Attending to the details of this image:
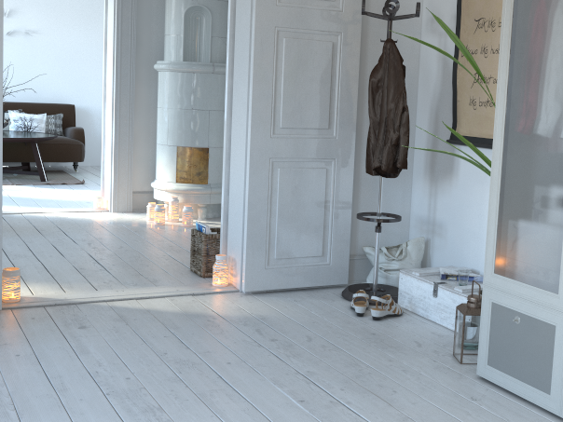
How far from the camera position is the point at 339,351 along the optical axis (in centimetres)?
370

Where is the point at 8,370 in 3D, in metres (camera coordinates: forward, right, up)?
(3.33, -1.07, -0.63)

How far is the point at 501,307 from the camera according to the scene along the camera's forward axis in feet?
10.7

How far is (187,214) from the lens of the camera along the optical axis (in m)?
6.77

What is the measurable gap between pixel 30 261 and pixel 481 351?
10.1ft

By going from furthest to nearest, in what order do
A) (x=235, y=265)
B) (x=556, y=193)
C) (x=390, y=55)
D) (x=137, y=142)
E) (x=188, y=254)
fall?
(x=137, y=142), (x=188, y=254), (x=556, y=193), (x=235, y=265), (x=390, y=55)

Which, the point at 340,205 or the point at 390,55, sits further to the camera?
the point at 340,205

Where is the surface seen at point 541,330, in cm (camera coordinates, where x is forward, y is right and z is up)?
(308, 97, -45)

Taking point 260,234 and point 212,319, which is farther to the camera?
point 260,234

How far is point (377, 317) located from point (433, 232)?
2.99ft

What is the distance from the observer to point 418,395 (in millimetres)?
3199

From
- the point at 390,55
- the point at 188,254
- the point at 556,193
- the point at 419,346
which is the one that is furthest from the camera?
the point at 188,254

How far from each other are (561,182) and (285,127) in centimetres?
201

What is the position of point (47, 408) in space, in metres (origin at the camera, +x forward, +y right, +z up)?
(2.95, -0.82, -0.69)

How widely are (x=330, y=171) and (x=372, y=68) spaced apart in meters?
0.68

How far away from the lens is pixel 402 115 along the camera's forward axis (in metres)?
4.40

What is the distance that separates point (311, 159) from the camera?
468cm

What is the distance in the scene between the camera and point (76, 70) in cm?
1100

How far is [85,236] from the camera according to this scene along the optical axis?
619 cm

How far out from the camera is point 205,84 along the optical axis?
6952mm

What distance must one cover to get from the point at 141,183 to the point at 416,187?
3.21m

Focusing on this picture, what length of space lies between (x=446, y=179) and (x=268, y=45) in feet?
4.25

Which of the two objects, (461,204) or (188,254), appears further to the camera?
(188,254)
